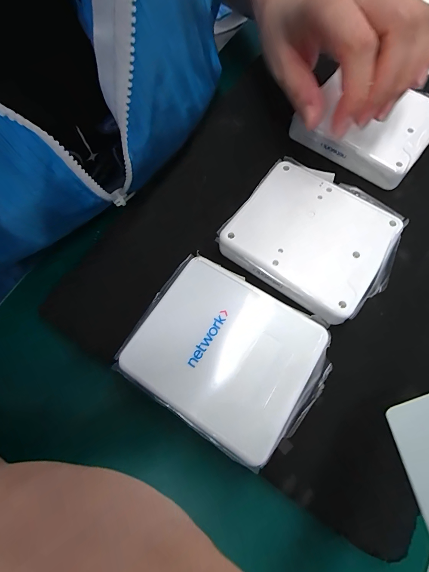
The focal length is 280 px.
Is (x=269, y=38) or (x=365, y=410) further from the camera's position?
(x=269, y=38)

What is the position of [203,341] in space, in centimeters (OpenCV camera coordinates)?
(-0.6, 3.1, 16.2)

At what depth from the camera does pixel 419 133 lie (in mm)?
212

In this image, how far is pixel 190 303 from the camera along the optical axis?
0.17 m

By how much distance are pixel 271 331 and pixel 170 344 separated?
58mm

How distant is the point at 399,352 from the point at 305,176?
13.2cm

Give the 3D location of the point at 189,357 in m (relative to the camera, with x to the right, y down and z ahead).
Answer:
(-0.014, 0.040, 0.159)

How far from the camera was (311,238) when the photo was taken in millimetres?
185

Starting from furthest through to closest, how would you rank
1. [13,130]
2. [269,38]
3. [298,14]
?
1. [269,38]
2. [298,14]
3. [13,130]

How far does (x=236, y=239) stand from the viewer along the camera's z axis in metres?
0.19

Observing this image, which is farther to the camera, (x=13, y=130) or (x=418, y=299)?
(x=418, y=299)

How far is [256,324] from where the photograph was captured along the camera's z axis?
0.16m

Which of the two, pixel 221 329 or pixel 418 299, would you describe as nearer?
pixel 221 329

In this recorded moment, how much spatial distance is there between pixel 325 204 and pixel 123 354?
0.16 metres

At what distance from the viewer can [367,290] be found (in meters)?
0.17

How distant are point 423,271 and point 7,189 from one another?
0.25 meters

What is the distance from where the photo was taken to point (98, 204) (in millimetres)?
189

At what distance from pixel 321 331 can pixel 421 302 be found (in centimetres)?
8.3

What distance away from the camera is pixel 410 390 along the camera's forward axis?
0.551ft

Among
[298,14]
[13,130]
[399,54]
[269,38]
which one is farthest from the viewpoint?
[269,38]

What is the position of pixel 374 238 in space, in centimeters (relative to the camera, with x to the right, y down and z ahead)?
(10.1, -3.0, 18.1)

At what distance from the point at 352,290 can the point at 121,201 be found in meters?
0.17

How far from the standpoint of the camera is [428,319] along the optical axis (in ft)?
0.60
